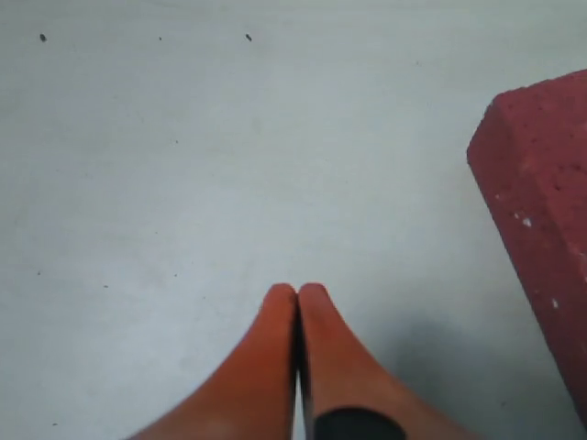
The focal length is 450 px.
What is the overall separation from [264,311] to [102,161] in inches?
5.86

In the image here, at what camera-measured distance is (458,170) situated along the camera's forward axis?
0.194m

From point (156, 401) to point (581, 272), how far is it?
0.151 meters

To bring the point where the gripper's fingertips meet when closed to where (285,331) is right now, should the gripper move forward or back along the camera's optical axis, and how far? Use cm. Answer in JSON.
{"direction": "back", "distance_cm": 3.0}

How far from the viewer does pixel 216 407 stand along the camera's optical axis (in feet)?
0.214

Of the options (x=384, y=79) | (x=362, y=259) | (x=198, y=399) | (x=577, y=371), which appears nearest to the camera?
(x=198, y=399)

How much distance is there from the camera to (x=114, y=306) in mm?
189

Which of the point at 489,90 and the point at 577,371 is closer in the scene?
the point at 577,371

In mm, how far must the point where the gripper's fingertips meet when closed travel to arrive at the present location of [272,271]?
68

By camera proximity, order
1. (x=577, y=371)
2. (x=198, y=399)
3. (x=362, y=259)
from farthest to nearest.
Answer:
(x=362, y=259) → (x=577, y=371) → (x=198, y=399)

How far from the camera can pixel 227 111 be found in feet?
0.714

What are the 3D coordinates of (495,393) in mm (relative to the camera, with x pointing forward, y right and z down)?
(163, 73, 69)

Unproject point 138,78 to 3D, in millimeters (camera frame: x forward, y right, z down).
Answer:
(230, -78, -61)

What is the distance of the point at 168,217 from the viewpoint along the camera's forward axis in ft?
0.660

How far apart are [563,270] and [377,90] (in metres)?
0.114

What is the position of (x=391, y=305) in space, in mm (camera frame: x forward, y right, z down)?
(177, 39, 42)

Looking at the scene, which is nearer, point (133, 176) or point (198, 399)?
point (198, 399)

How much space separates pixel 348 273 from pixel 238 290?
4.6 cm

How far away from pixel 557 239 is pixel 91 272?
0.578ft

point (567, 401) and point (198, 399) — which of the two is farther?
point (567, 401)

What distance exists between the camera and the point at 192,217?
20.0cm

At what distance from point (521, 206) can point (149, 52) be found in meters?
0.188

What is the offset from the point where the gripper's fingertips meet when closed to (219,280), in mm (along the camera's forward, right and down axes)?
(69, -32, 2)

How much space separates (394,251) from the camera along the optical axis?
18.5 centimetres

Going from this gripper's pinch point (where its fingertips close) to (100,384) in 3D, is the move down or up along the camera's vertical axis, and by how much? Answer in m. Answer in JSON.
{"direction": "down", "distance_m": 0.041}

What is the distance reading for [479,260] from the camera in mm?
180

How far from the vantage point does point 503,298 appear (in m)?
0.174
